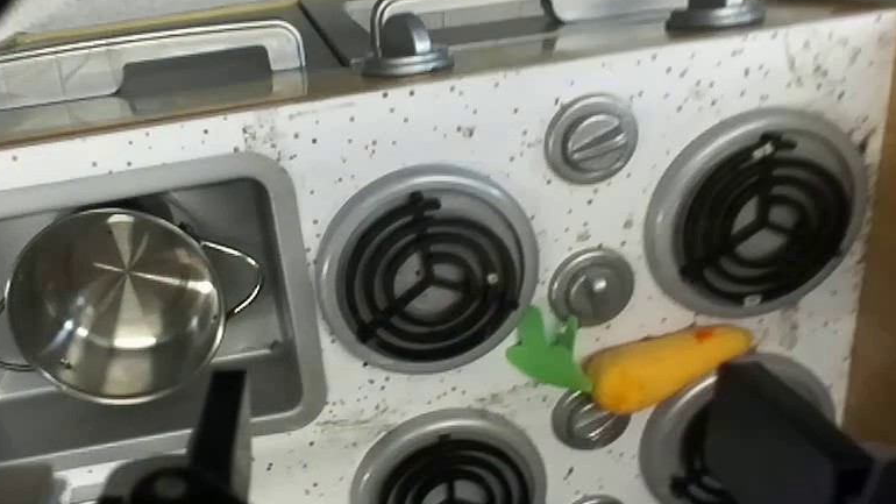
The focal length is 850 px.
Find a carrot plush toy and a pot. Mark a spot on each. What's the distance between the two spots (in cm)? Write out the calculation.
Carrot plush toy: pixel (667, 368), depth ≈ 54.9 cm
Pot: pixel (118, 305), depth ≈ 52.9 cm
Offset in the image plane ≈ 35.1 cm
Depth offset = 54.9 − 52.9 = 2.0 cm
Straight-line distance = √(offset in the image plane² + depth offset²) = √(35.1² + 2.0²) = 35.2 cm
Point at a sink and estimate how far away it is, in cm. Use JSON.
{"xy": [307, 346], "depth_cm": 54.1}
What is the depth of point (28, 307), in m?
0.520
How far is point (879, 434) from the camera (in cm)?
57.5
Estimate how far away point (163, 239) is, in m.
0.516
